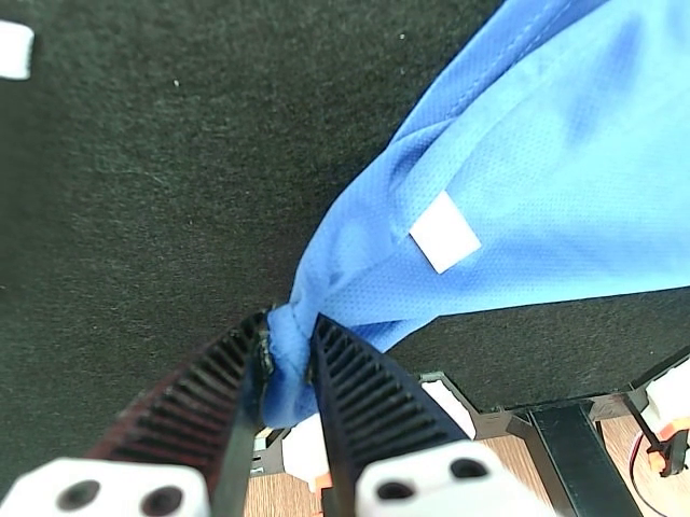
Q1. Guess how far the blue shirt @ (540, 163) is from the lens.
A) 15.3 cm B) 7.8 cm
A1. A

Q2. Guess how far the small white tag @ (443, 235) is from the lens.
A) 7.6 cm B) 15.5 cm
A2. B

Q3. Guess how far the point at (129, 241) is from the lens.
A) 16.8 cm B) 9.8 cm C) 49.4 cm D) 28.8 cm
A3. A

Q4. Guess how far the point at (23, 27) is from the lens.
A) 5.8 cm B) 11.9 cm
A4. B

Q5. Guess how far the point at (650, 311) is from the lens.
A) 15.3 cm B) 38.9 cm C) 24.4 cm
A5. C

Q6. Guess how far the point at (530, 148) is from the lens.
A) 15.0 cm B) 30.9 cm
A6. A

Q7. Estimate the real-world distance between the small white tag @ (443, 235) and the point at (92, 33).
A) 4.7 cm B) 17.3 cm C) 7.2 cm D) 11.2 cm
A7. D

